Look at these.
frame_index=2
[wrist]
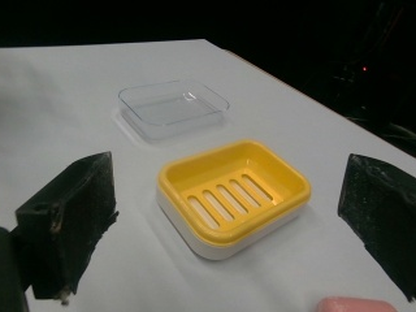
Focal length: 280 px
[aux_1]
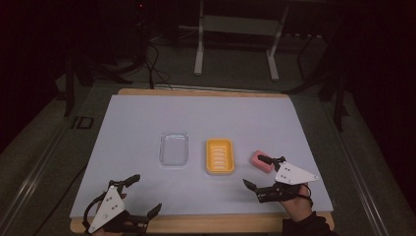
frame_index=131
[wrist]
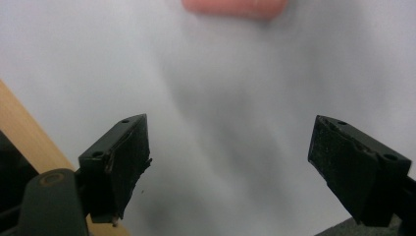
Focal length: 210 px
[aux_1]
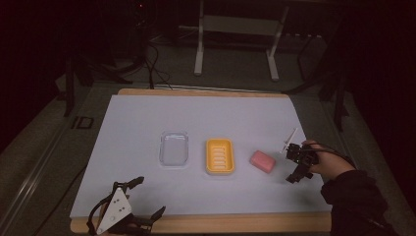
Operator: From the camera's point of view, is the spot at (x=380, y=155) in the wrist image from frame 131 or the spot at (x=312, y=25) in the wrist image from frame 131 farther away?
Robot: the spot at (x=312, y=25) in the wrist image from frame 131
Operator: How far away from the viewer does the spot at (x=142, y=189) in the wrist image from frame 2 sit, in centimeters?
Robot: 27.8 cm
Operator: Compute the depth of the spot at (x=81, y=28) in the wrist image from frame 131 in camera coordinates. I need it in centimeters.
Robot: 13.4 cm
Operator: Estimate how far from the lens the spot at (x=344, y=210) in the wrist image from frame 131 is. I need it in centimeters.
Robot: 16.9 cm
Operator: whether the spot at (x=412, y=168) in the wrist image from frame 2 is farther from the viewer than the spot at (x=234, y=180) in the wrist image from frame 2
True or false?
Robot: true
